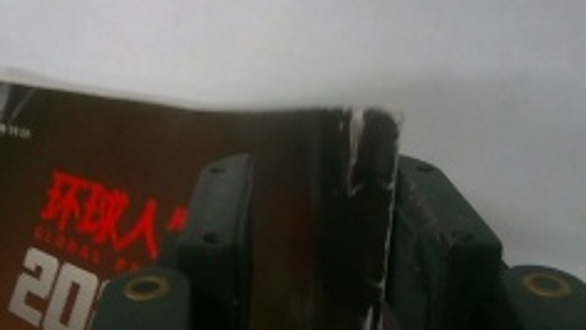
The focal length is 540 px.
depth at point (266, 147) (inches): 6
closer to viewer point (547, 217) vs point (341, 13): point (547, 217)
nearer the camera, point (115, 137) or point (239, 140): point (239, 140)
camera depth of point (152, 31) (inches): 7
point (547, 217) distance from point (266, 147) (inches): 3
distance camera to point (85, 256) (inches): 7
